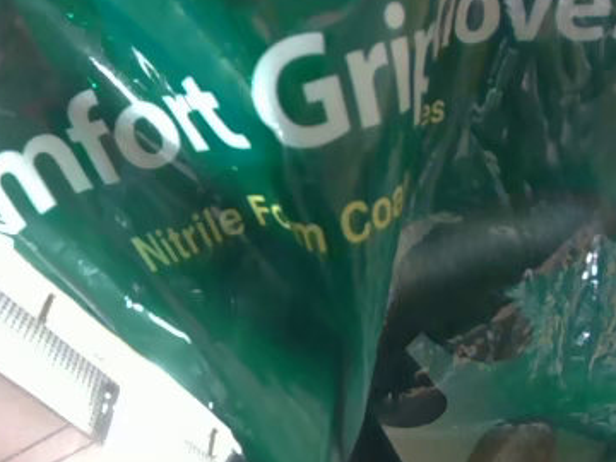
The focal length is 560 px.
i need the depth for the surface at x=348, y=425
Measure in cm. 7 centimeters, roughly.
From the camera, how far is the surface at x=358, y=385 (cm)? The surface at x=358, y=385 sits about 7 centimeters away.
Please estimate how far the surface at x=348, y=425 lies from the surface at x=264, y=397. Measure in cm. The distance is about 1 centimeter.
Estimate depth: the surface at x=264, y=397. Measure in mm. Its depth is about 68 millimeters.
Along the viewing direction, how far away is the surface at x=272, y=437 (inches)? The camera is 3 inches from the surface at x=272, y=437.
